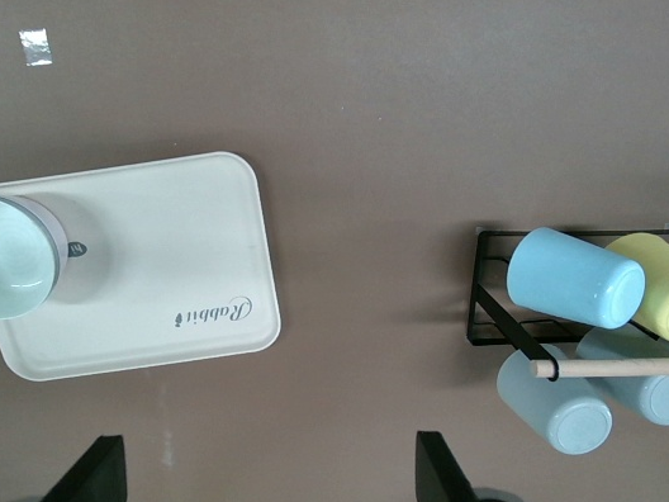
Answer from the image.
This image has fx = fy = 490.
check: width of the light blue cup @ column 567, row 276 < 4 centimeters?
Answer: No
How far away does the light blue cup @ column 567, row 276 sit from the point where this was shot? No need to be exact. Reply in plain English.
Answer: Maybe 40 centimeters.
